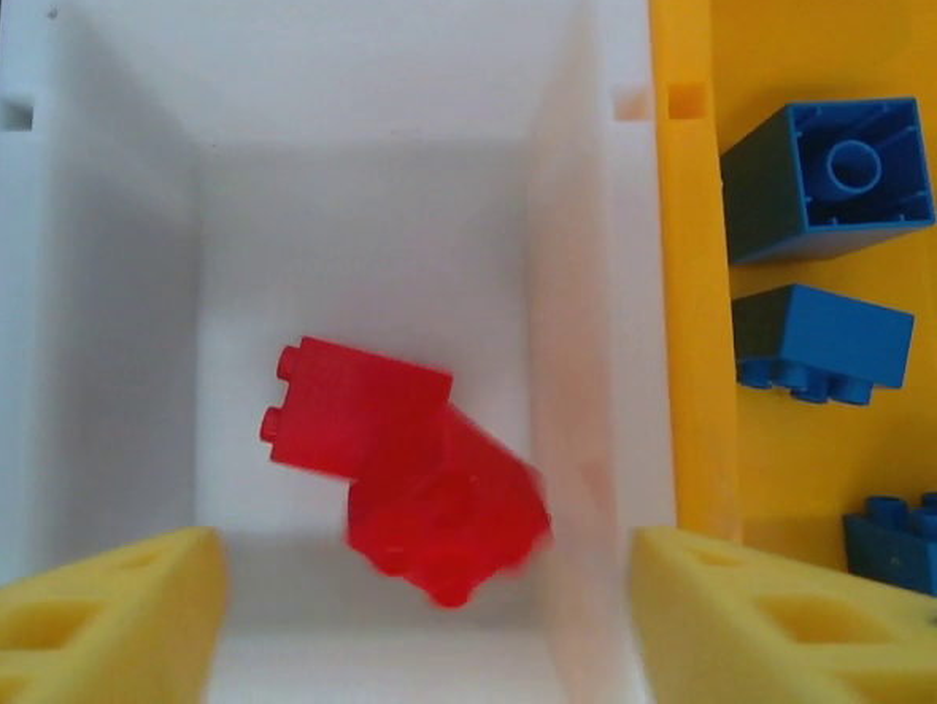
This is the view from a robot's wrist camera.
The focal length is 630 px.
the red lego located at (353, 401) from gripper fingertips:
6 centimetres
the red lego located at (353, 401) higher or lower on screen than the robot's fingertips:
higher
